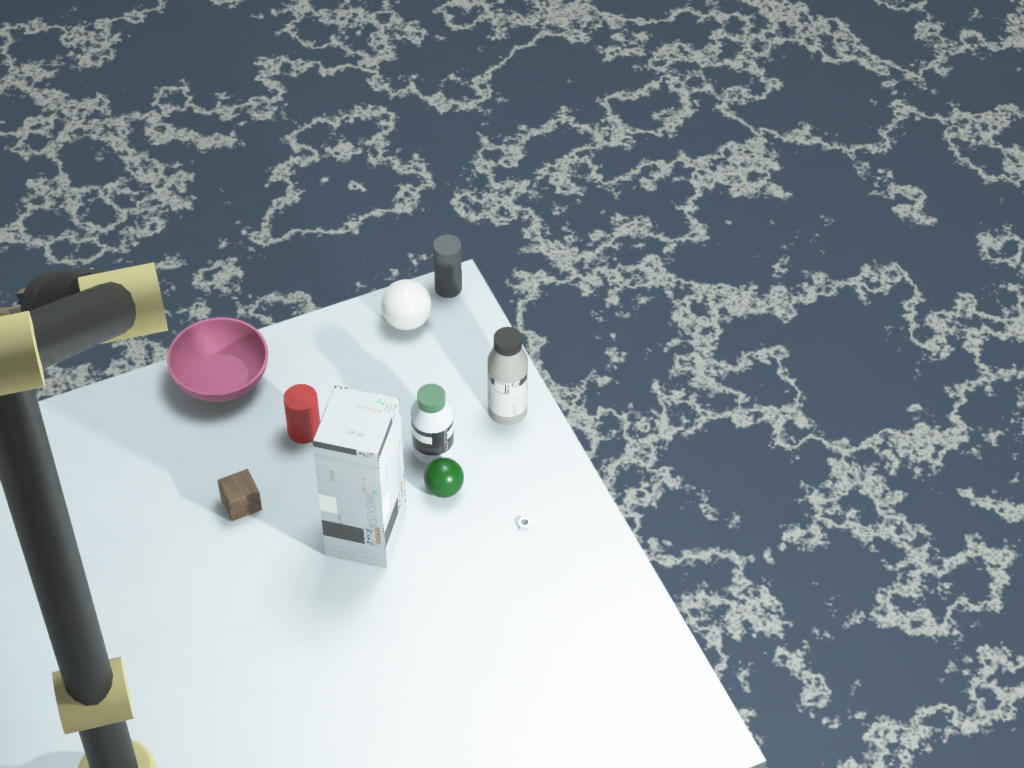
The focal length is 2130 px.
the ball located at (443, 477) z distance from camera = 2.22 m.
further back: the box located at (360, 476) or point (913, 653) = Point (913, 653).
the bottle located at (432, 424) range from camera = 2.23 m.
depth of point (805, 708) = 3.05 m.
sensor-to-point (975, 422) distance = 3.38 m.
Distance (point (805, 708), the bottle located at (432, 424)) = 1.05 m.
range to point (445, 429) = 2.24 m.
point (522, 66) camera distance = 3.89 m.
